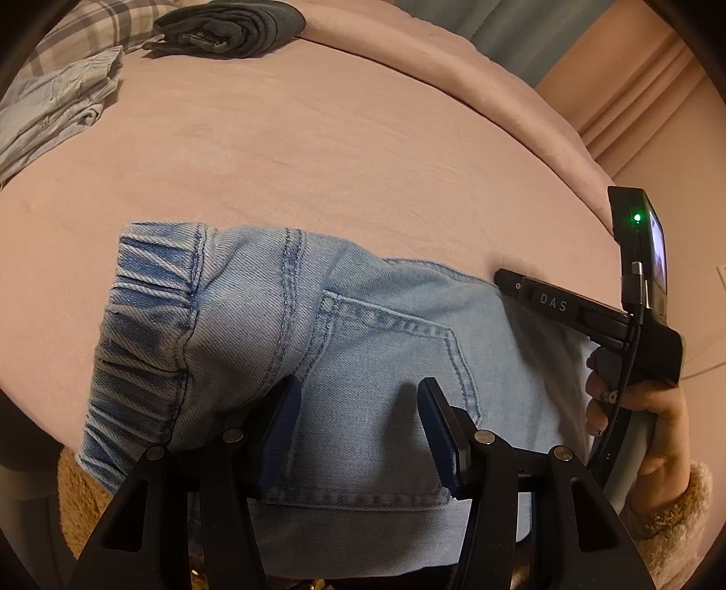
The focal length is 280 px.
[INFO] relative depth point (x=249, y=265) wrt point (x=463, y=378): -4.5 cm
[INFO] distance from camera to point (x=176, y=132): 14.9 cm
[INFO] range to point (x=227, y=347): 9.1 cm
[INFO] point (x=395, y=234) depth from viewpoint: 18.1 cm
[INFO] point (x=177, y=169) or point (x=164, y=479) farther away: point (x=177, y=169)
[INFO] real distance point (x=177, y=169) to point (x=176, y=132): 5.2 cm
